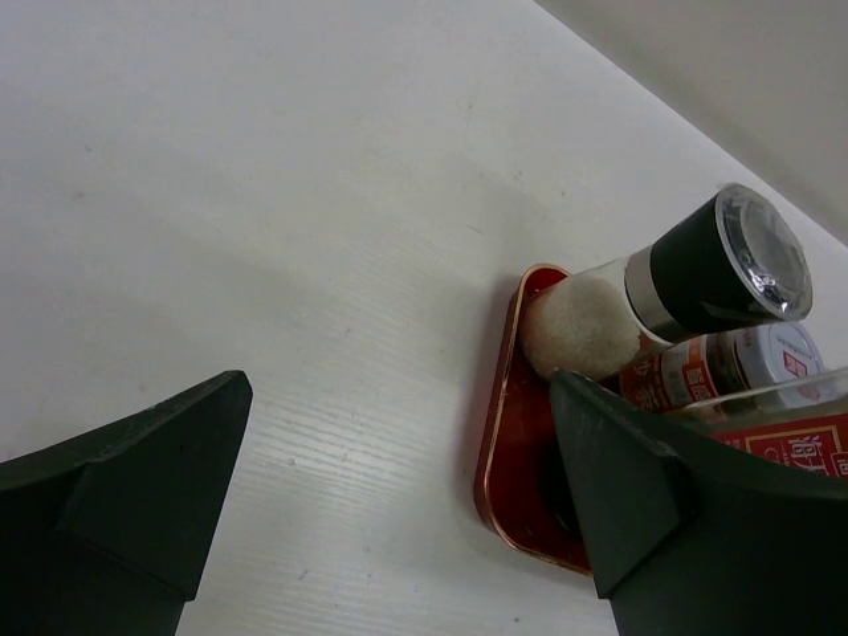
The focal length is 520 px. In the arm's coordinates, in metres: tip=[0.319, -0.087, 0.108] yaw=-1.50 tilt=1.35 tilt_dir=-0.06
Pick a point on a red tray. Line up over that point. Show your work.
Red tray: at (520, 436)
Where the gripper would land: (292, 443)
Gap right in the picture ≈ 0.125 m
Gap up in the picture ≈ 0.016 m
Picture right, in the arm's axes = (cos(yaw), sin(yaw)) = (cos(-1.50), sin(-1.50)) = (0.071, -0.997)
Picture up, in the arm's axes = (-sin(yaw), cos(yaw)) = (0.997, 0.071)
Move = gap right · picture right + gap up · picture up = 0.125 · (0.071, -0.997) + 0.016 · (0.997, 0.071) = (0.025, -0.123) m
New position = tip + move = (0.319, -0.087) + (0.025, -0.123) = (0.344, -0.210) m
Distance to move = √(0.025² + (-0.123)²) = 0.126 m
Already lined up (within 0.02 m)? 0.126 ≥ 0.02, so no
